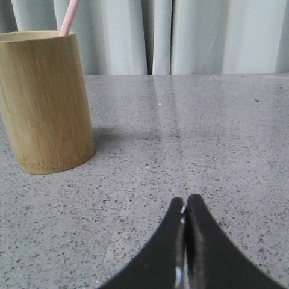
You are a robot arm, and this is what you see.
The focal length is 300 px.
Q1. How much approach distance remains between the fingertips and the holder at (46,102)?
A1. approx. 6.4 inches

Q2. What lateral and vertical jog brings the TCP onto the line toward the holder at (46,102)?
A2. 5.1 inches left, 0.2 inches up

